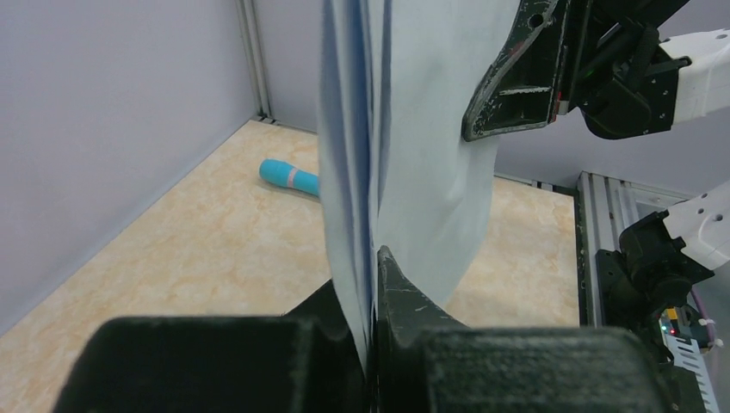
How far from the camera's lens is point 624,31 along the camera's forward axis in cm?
27.3

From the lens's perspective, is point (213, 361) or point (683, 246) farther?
point (683, 246)

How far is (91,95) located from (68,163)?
0.10 meters

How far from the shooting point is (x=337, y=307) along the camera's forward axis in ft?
0.28

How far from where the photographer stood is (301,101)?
87.4 centimetres

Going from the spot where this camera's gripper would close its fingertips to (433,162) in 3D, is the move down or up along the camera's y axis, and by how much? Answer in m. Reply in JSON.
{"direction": "up", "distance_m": 0.039}

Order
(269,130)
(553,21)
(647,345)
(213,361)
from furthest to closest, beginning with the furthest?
(269,130) > (647,345) > (553,21) > (213,361)

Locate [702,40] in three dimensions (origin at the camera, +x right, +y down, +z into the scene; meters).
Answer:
(0.266, -0.133, 0.296)

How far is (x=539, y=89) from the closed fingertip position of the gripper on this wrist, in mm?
164

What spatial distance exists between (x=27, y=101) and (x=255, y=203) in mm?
325

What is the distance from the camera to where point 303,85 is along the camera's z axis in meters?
0.84

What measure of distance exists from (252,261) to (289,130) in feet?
1.20

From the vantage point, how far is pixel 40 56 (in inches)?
17.64

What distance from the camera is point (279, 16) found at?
29.81 inches

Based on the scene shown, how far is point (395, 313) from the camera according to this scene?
81 mm

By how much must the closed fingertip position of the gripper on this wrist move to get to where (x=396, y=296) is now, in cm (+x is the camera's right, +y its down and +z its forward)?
(0.6, 0.3, -5.7)

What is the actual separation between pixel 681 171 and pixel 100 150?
3.252 ft

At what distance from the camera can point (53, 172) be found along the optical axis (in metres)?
0.49

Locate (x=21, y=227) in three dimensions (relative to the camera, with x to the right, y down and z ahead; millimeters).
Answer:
(-451, 27, 474)

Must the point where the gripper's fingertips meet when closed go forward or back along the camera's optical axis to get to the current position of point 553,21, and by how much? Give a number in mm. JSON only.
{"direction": "forward", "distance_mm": 68}

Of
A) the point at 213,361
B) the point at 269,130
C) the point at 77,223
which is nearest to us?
the point at 213,361

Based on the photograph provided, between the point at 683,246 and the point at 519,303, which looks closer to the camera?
the point at 683,246

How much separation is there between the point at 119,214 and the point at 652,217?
2.528 feet

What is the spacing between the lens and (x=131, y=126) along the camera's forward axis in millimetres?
589

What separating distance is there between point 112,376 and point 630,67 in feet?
1.16

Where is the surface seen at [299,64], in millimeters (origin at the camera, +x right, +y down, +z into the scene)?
(-158, -312, 813)
